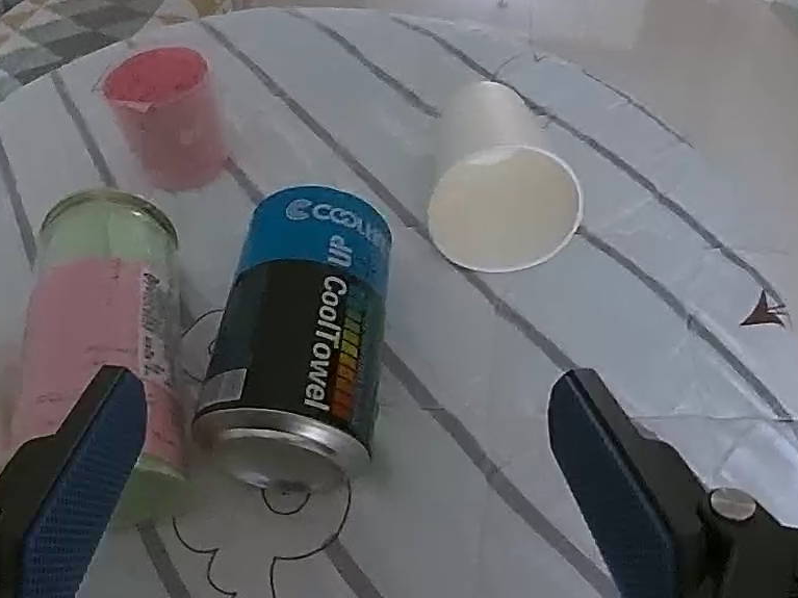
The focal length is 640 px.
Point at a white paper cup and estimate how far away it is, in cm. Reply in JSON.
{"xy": [503, 201], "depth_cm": 28.4}
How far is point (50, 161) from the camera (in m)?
0.378
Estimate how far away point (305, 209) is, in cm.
25.6
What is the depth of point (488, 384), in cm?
25.9
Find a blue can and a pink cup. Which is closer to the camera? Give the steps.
Blue can: at (289, 398), depth ≈ 19.7 cm
Pink cup: at (161, 94), depth ≈ 33.5 cm
Depths: 19.7 < 33.5
Closer: blue can
